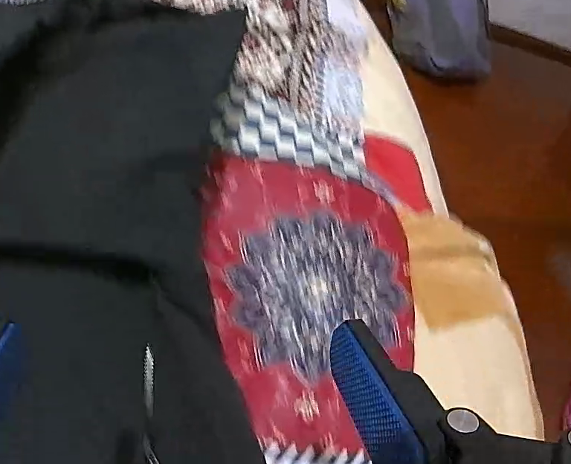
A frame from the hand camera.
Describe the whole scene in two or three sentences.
A patterned cloth with red, cream, tan and checked sections is spread out, with a large flower-like medallion on one of the red parts. Black fabric covers much of the left side, and part of a black and blue gripper reaches in from the bottom. A reddish-brown floor and a grey object are visible on the right.

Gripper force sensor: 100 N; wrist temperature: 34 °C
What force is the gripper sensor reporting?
The gripper force sensor reports 100 N.

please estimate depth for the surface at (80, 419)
19.1 centimeters

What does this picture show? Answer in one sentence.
It shows a patterned patchwork cloth partly covered by black fabric, with part of a black and blue gripper in the foreground.

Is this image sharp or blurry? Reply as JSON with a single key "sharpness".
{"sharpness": "blurry"}

